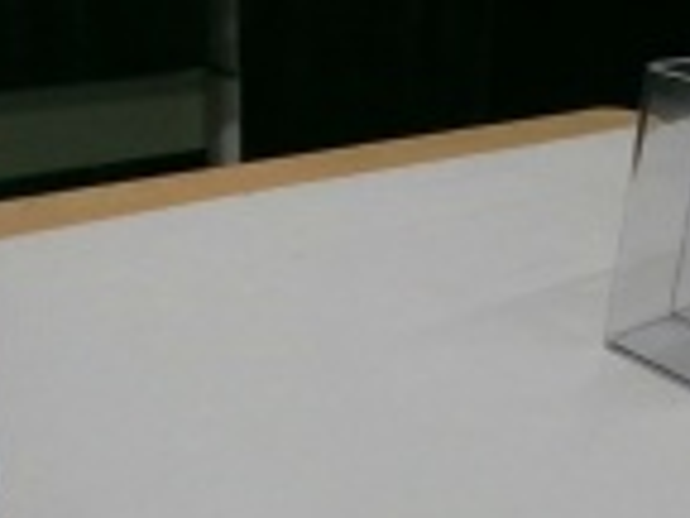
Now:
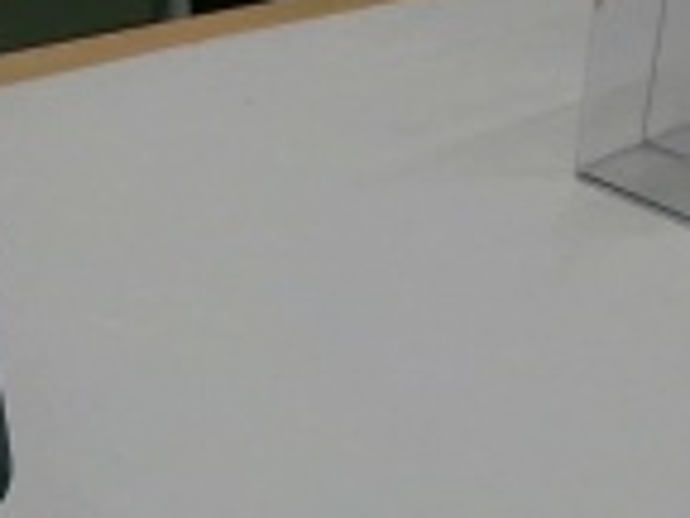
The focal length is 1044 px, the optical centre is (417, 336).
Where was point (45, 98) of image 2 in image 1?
[104, 239]
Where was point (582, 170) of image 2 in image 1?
[611, 339]
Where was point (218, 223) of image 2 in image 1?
[260, 373]
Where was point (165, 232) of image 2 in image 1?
[209, 380]
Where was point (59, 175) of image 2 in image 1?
[113, 317]
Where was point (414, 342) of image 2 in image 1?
[442, 505]
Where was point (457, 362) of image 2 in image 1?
out of view
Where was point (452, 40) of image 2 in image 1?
[492, 201]
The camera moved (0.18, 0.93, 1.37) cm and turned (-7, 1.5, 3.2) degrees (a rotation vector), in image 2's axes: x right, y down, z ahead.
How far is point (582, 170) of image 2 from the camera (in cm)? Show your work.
Same point in image 1: (611, 339)
Lens distortion: small
Without the rotation = (611, 339) rotated by (7, -1.5, -3.2) degrees = (581, 201)
Parallax in y = 201 - 170 = 31 px
Pixels from centre = 201 - 336 = -135 px
Depth = (focal length * move down - pixels from centre * move ahead) / parallax = (1044 * 0.93 - (-135) * 1.37) / 31 = (970.92 - (-184.95)) / 31 = 1155.87 / 31 = 37.3 cm
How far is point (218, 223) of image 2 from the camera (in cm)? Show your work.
Same point in image 1: (260, 373)
Lens distortion: small
Without the rotation = (260, 373) rotated by (7, -1.5, -3.2) degrees = (230, 255)
Parallax in y = 255 - 223 = 32 px
Pixels from centre = 255 - 336 = -81 px
Depth = (focal length * move down - pixels from centre * move ahead) / parallax = (1044 * 0.93 - (-81) * 1.37) / 32 = (970.92 - (-110.97)) / 32 = 1081.89 / 32 = 33.8 cm
